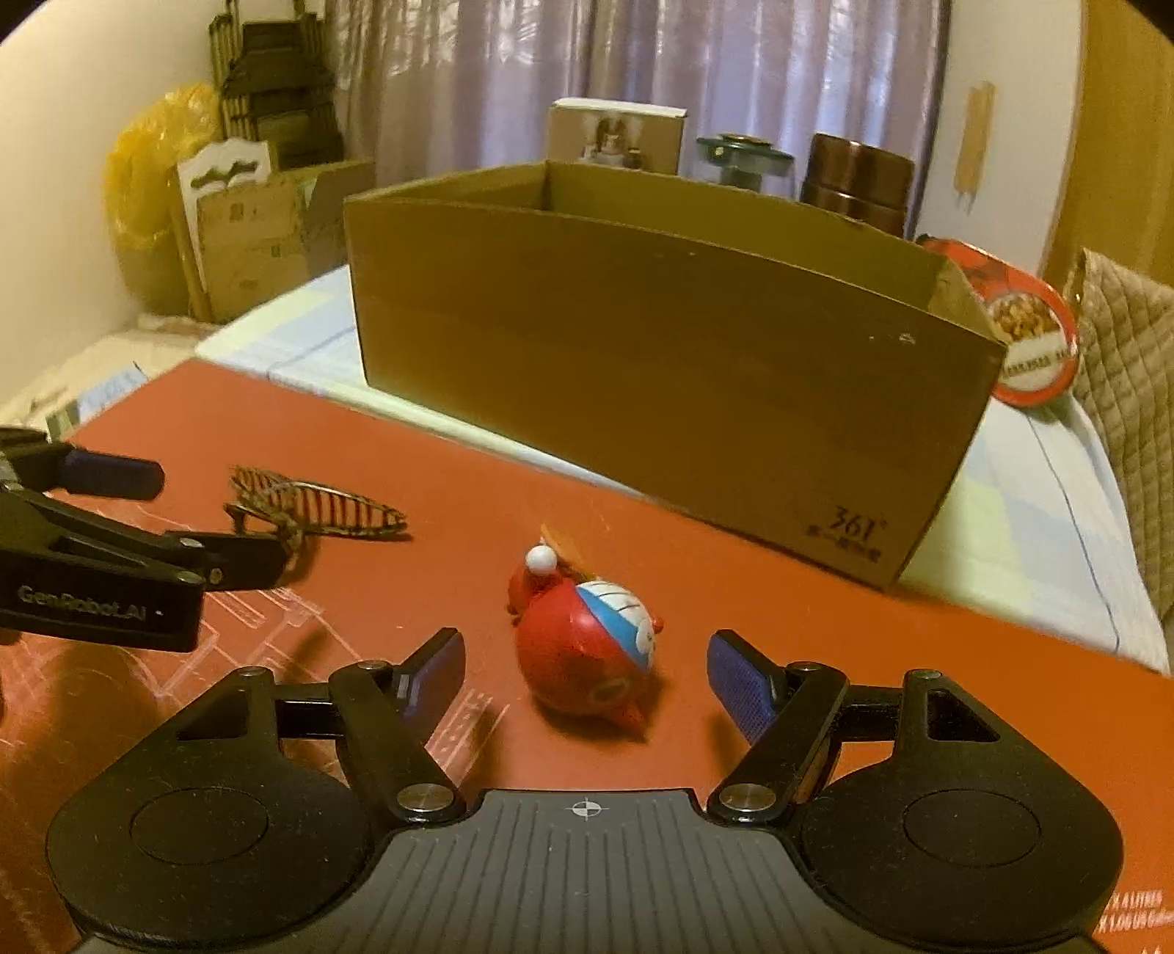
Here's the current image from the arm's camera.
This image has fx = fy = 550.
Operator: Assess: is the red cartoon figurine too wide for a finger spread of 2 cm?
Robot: yes
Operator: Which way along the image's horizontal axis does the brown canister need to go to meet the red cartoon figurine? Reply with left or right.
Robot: left
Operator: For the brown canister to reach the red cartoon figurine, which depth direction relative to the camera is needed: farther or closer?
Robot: closer
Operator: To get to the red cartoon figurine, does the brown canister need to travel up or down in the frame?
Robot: down
